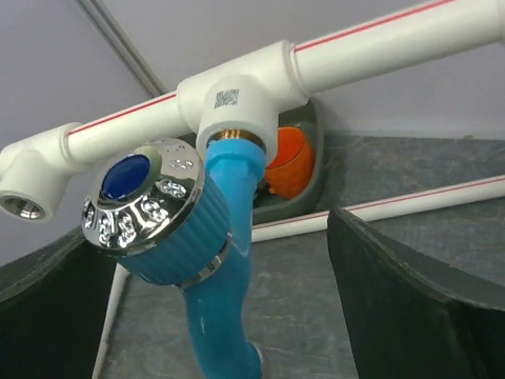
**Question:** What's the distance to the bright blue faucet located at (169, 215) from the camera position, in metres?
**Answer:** I'd say 0.106m.

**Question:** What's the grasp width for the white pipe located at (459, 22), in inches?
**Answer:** Approximately 0.9in.

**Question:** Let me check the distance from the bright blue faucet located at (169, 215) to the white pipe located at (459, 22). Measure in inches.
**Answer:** That's roughly 5.5in.

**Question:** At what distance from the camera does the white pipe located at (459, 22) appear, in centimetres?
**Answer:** It's 16.2cm away.

